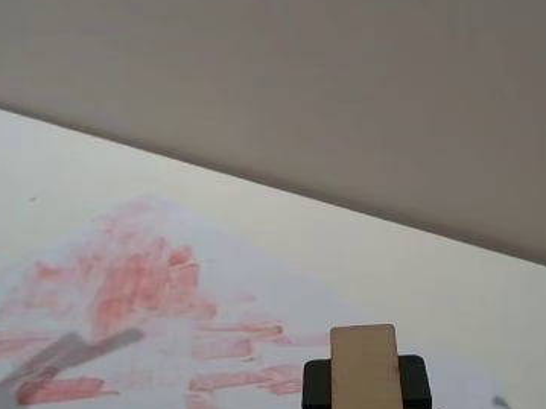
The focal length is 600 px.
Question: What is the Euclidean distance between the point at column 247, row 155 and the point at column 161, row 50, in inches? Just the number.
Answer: 4

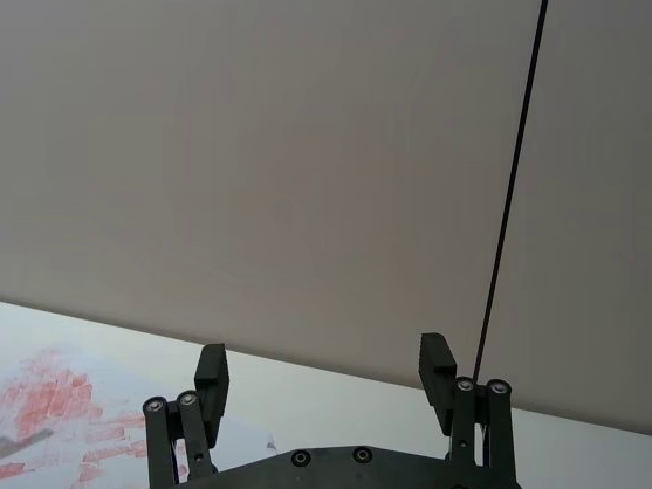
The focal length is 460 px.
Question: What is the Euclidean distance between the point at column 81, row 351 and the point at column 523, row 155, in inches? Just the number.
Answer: 18

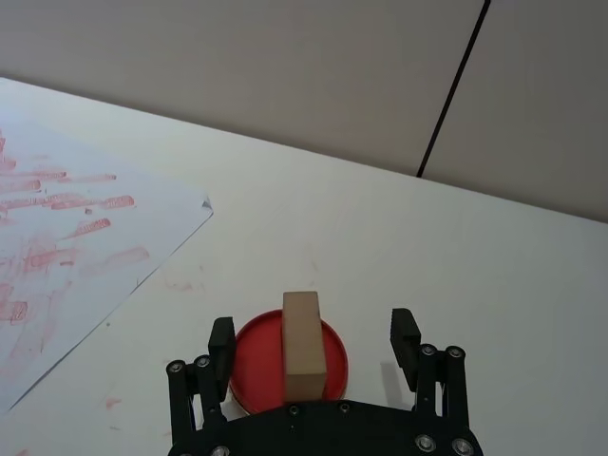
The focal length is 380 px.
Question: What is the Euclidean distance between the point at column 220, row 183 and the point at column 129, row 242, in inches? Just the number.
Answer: 3

